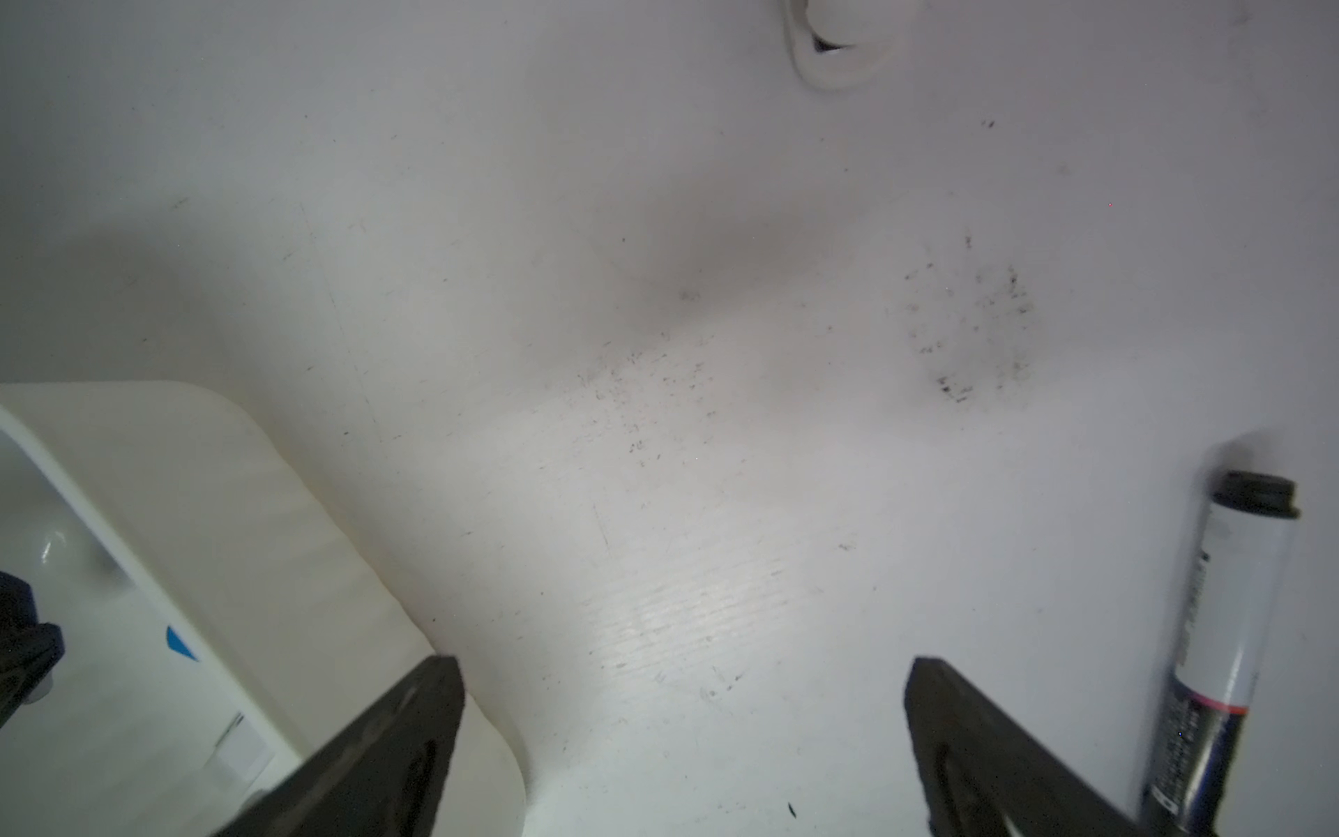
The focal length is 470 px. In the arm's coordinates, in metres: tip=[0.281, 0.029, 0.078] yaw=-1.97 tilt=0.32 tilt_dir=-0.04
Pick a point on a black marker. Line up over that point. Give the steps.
Black marker: pixel (1217, 651)
Going straight down, the gripper lands at: (695, 534)
Gap right in the picture ~ 0.156 m
Gap up in the picture ~ -0.021 m
Picture right, in the arm's axes = (cos(yaw), sin(yaw)) = (cos(-1.97), sin(-1.97)) = (-0.389, -0.921)
Picture up, in the arm's axes = (-sin(yaw), cos(yaw)) = (0.921, -0.389)
Move = gap right * picture right + gap up * picture up = 0.156 * (-0.389, -0.921) + (-0.021) * (0.921, -0.389) = (-0.080, -0.136) m
New position = tip + move = (0.281, 0.029) + (-0.080, -0.136) = (0.201, -0.107) m
Length of the move = sqrt((-0.080)**2 + (-0.136)**2) = 0.158 m
Lined up before moving (within 0.02 m)? 0.158 >= 0.02, so no
